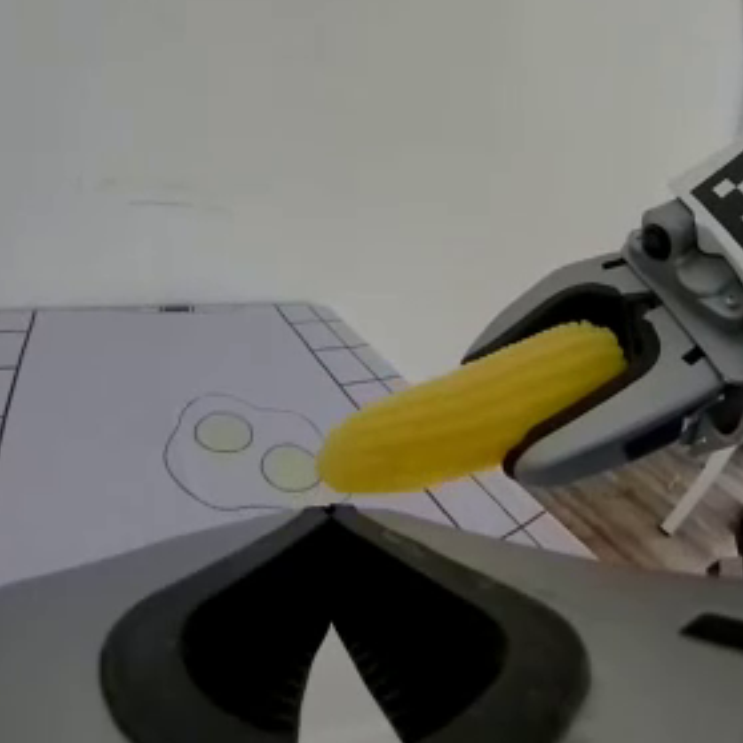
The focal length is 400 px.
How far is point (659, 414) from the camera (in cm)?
12.6
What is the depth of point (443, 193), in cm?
59.7
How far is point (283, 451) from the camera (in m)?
0.30
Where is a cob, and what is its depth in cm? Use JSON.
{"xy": [470, 411], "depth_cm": 15.8}
